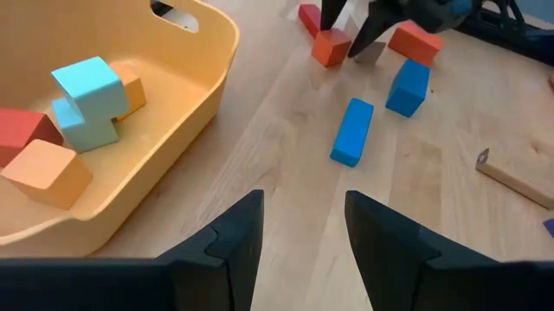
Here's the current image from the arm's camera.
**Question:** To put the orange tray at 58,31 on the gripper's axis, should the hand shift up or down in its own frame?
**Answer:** up

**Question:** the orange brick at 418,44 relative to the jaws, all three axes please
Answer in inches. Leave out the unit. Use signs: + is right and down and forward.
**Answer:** (+6.6, -2.8, +11.5)

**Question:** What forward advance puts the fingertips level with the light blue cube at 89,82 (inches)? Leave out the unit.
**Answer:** 3.3

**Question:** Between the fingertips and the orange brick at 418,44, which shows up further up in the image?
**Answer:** the orange brick at 418,44

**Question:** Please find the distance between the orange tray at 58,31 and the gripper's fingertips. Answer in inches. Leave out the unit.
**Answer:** 9.5

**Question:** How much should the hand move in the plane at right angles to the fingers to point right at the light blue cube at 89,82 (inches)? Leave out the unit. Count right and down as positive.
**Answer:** (-5.1, -1.6)

